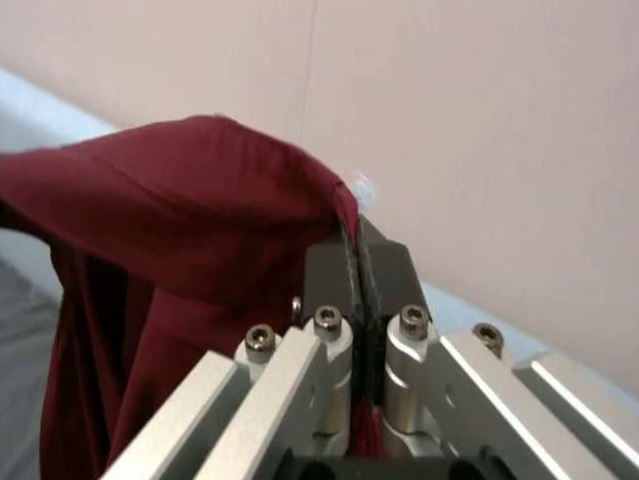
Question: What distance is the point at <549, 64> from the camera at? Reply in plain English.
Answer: 47.6 centimeters from the camera.

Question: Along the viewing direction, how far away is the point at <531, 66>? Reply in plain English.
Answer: 48.7 centimeters, roughly.

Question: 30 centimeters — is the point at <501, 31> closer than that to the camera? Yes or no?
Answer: no

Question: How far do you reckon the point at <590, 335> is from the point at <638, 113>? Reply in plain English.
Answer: The distance is about 24.1 centimeters.

